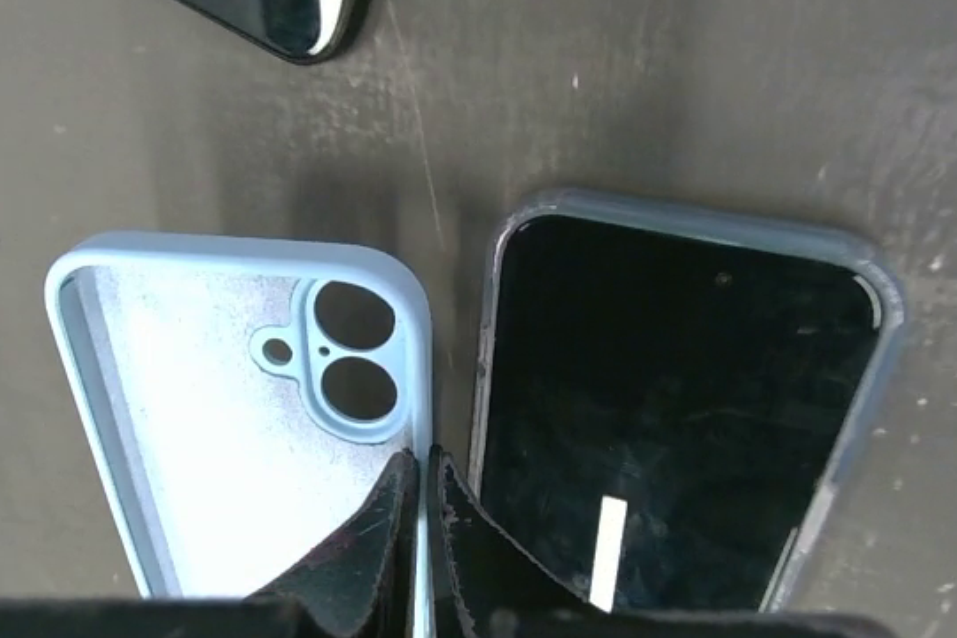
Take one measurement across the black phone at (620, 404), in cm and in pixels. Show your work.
Physical span ≈ 7.6 cm
Edge pixels: (479, 383), (855, 439)
Span in the image = √((855 − 479)² + (439 − 383)²) = 380 px
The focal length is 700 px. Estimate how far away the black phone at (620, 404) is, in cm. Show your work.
Depth = focal length × physical span ÷ span in the image = 700 × 7.6 ÷ 380 = 14.0 cm
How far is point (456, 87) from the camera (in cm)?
13.9
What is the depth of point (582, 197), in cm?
13.5
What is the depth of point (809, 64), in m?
0.11
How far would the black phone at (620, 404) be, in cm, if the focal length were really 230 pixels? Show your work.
Depth = focal length × physical span ÷ span in the image = 230 × 7.6 ÷ 380 = 4.6 cm
